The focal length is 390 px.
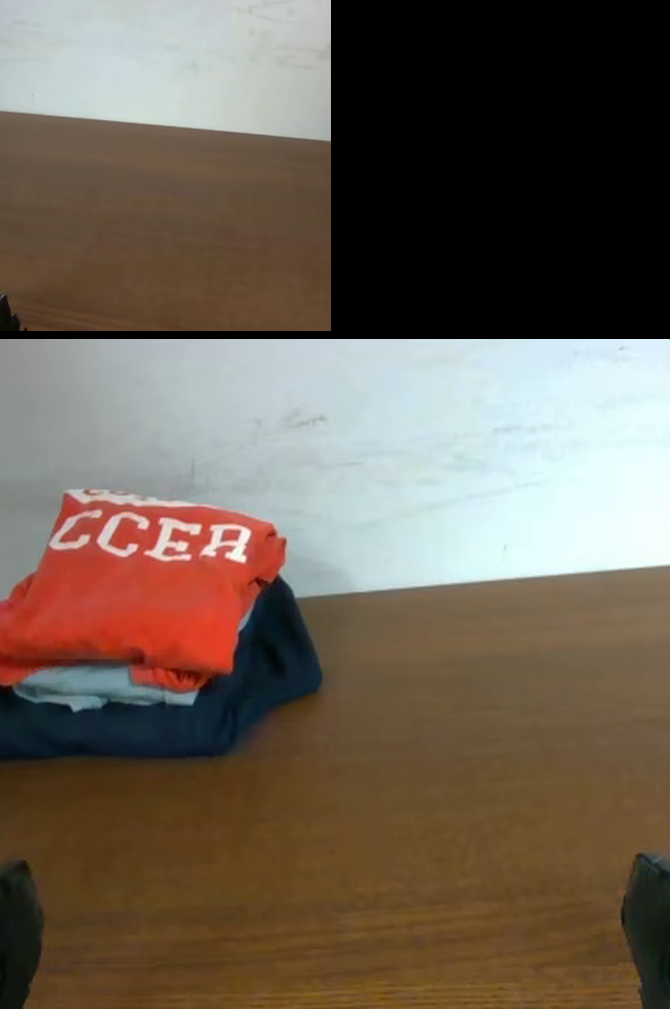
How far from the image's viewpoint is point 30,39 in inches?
24.23

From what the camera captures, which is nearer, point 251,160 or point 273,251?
point 273,251

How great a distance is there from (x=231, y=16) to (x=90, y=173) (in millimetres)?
293

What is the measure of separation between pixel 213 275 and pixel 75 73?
1.382 feet

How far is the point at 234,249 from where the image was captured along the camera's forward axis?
1.213 ft

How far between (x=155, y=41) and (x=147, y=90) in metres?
0.077

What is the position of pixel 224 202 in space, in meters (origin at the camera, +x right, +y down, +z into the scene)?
(0.068, 0.043, 0.439)

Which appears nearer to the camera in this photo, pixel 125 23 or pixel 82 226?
pixel 82 226

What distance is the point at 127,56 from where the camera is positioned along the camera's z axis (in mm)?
599

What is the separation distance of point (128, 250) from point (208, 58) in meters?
0.333

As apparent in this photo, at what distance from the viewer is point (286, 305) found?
309mm

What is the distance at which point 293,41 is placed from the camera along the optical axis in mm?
540

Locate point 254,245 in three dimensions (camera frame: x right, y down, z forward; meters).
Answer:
(0.088, 0.079, 0.373)

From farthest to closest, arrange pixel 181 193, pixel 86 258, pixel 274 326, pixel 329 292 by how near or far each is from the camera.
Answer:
pixel 181 193
pixel 86 258
pixel 329 292
pixel 274 326

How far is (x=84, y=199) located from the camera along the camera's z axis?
445 mm

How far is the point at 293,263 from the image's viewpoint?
0.351 metres

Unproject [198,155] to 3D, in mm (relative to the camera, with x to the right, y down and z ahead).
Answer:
(47, -14, 546)

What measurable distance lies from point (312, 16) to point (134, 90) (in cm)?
28.2

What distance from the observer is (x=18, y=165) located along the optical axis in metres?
0.515

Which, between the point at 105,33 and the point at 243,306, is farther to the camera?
the point at 105,33

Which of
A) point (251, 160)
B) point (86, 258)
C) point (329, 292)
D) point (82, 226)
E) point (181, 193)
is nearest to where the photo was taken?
point (329, 292)

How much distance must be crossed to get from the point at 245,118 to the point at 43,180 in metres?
0.318

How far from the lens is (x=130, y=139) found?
587 mm
